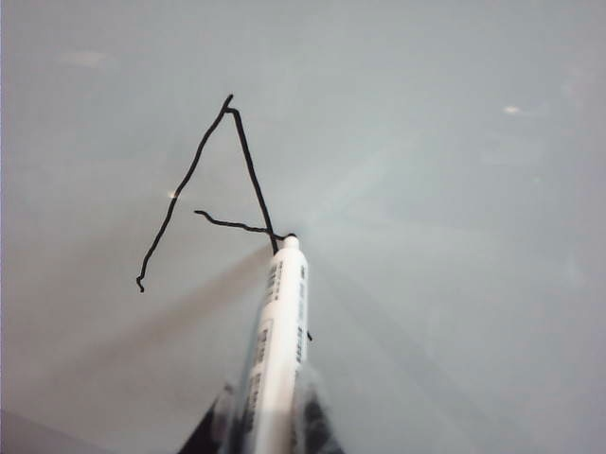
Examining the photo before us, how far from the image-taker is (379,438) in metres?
0.221

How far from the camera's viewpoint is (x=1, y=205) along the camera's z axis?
0.231 metres
